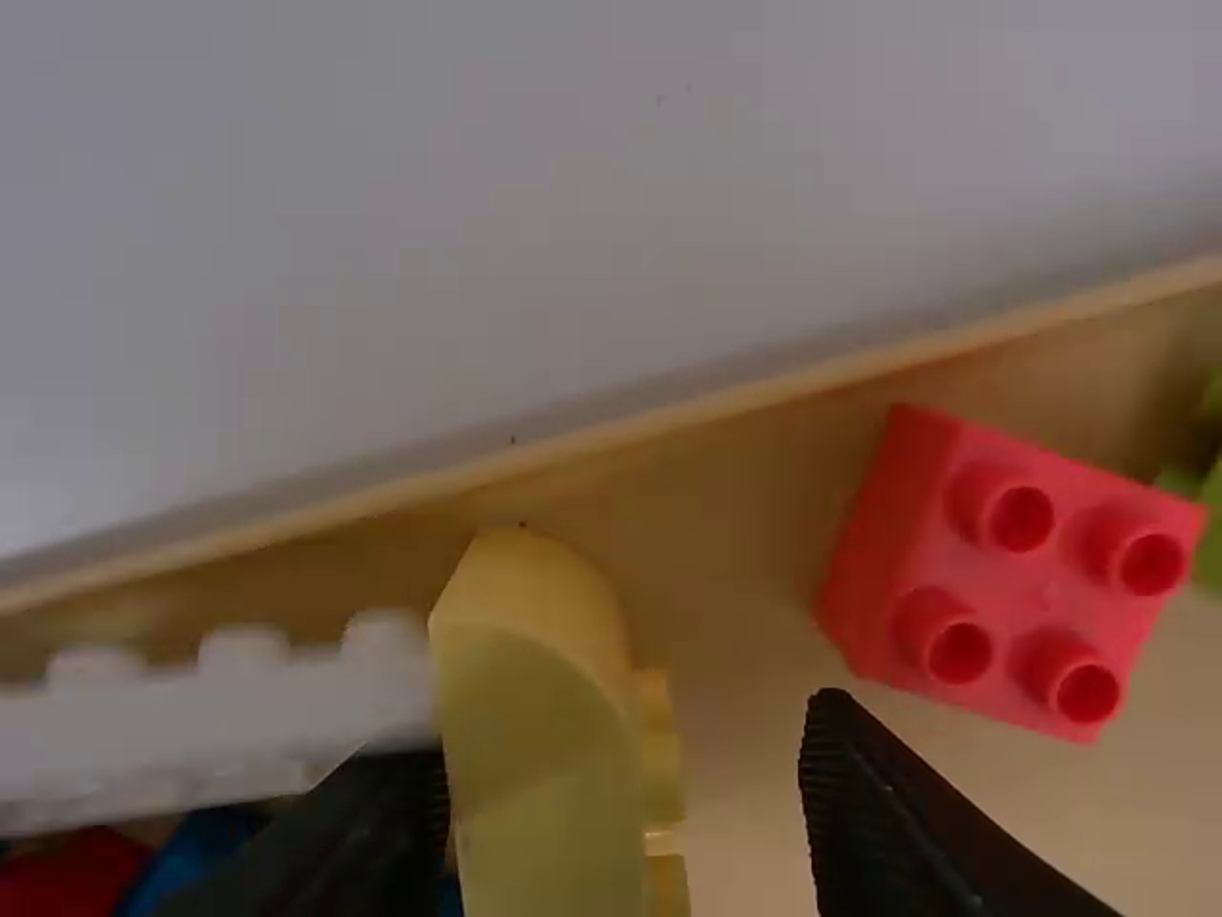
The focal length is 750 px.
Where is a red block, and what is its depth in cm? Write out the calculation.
Position in the image: (1003, 577)
Edges: (960, 703), (1050, 453)
Span in pixels = √((1050 − 960)² + (703 − 453)²) = 266 px
Physical span ≈ 3.1 cm
Distance = focal length × physical span / span in pixels = 750 × 3.1 / 266 = 8.7 cm
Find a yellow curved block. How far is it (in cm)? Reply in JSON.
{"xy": [562, 746], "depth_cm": 7.6}
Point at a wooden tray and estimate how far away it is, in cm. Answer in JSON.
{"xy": [707, 501], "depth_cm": 10.4}
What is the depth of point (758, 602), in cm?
10.7
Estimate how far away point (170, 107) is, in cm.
9.2
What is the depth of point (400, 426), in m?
0.101
